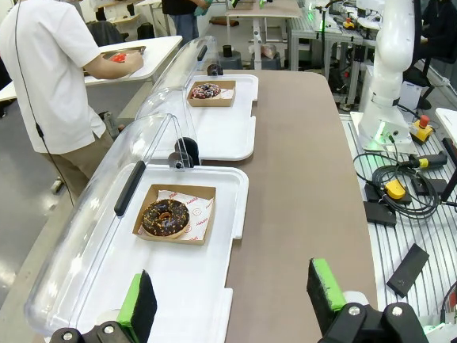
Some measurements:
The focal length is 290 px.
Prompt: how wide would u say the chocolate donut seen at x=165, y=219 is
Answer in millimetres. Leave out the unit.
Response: 89

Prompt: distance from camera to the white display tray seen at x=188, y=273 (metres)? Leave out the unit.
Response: 0.480

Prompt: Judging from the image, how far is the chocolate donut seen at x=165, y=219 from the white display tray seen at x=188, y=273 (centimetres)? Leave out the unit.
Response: 11.8

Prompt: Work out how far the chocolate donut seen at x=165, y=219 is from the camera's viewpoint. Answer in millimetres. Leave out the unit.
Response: 545

